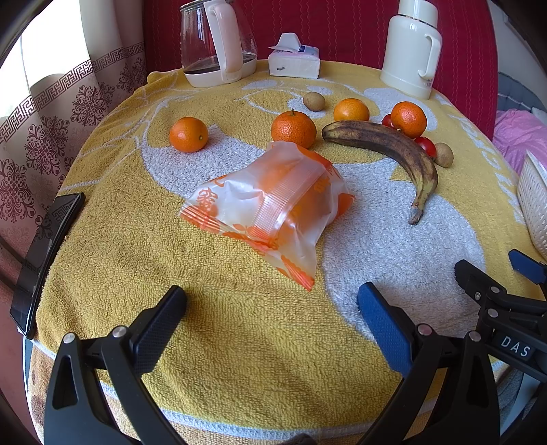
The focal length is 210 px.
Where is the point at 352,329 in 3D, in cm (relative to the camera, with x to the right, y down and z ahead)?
(4.3, 5.4, 9.5)

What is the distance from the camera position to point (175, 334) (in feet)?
0.315

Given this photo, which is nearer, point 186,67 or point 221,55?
point 221,55

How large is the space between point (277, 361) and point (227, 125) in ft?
0.752

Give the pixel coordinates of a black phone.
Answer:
[44, 246]

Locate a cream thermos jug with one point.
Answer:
(412, 48)

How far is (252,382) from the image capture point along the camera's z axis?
8.2 cm

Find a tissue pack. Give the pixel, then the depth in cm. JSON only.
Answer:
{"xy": [295, 63], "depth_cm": 29.5}

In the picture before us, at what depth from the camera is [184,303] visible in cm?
10.4

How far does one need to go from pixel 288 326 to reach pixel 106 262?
0.135 metres

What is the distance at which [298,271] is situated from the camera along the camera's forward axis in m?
0.094

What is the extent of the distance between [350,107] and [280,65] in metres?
0.221

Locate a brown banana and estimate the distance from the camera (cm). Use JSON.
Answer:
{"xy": [393, 151], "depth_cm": 16.4}

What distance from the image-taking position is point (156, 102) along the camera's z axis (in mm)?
302

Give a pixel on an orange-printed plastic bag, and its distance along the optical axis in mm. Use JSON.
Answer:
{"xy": [274, 202], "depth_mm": 93}

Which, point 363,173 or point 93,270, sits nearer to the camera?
point 93,270

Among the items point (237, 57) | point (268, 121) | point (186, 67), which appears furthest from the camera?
point (186, 67)

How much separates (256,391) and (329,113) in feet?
0.897

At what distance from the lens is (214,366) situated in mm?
87

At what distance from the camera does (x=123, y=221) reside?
0.144m

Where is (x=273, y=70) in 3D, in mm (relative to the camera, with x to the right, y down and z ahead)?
(5, -289, 314)

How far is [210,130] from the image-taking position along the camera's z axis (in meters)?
0.212

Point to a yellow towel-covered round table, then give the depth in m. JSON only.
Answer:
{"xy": [212, 342], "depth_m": 0.094}
